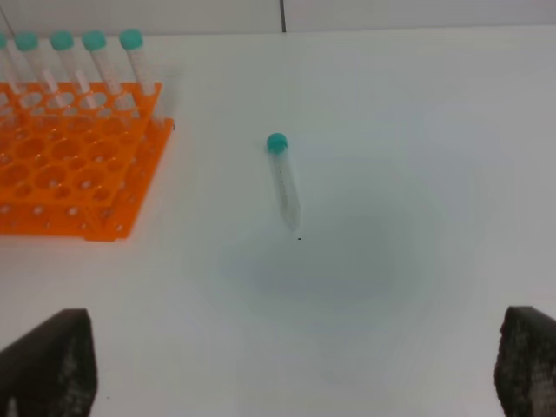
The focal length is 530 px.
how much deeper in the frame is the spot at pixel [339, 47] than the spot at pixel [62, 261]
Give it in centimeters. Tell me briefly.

by 21 centimeters

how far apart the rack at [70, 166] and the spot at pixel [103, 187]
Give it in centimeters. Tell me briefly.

5 centimeters

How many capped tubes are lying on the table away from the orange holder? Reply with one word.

One

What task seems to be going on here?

Placing capped tubes in a rack

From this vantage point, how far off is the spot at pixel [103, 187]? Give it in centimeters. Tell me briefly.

It's roughly 48 centimeters from the lens.

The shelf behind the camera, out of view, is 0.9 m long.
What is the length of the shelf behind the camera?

The shelf behind the camera is 0.9 m long.

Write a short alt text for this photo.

A capped clear tube lies on a pale tabletop near an orange rack, seen from between two dark gripper fingers.

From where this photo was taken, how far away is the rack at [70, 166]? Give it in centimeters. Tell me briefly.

About 50 centimeters from the camera.

